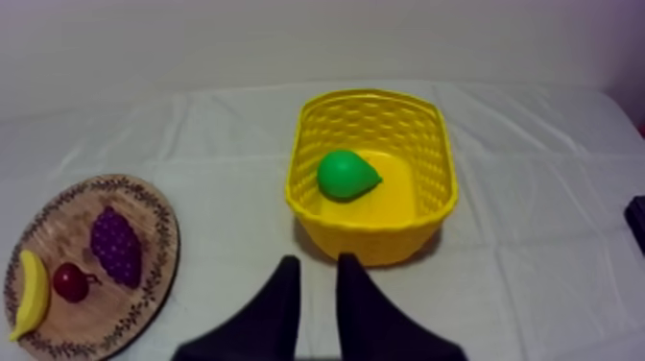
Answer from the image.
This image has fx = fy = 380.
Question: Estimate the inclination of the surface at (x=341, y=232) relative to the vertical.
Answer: About 7 degrees.

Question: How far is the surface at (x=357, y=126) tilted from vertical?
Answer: About 5 degrees.

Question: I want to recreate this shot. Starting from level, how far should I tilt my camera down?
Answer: About 50 degrees.

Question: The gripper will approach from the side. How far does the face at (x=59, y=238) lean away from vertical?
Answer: About 89 degrees.

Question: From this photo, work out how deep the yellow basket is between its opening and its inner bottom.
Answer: About 103 mm.

